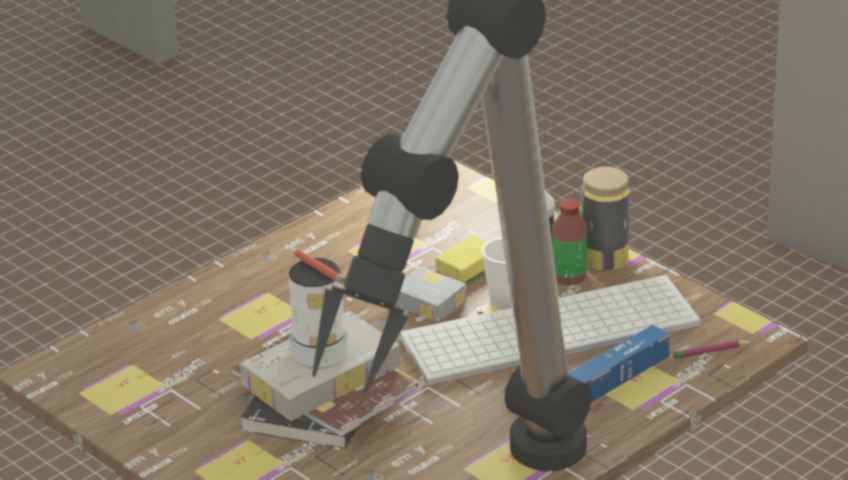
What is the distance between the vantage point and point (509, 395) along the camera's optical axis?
343.7cm

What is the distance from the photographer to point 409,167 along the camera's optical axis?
3015 millimetres

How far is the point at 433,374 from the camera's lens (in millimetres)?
3629

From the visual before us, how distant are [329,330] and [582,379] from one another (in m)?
0.61

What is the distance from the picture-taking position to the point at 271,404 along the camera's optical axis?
139.23 inches

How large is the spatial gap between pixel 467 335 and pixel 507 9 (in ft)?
2.73

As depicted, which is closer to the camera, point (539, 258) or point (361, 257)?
point (361, 257)

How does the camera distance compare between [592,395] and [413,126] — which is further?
[592,395]

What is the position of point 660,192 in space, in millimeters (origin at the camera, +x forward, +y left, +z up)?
(5324, -508, 102)

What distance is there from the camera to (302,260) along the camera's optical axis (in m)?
3.52

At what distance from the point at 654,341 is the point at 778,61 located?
1.43m

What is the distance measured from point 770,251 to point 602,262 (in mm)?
1333

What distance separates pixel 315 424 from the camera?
3.52m

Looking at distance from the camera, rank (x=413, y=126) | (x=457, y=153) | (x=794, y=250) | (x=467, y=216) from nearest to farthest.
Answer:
(x=413, y=126), (x=467, y=216), (x=794, y=250), (x=457, y=153)

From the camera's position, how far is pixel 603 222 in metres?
3.82

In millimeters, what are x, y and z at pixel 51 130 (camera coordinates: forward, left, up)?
(5623, 845, 248)

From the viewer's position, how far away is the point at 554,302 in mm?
3313
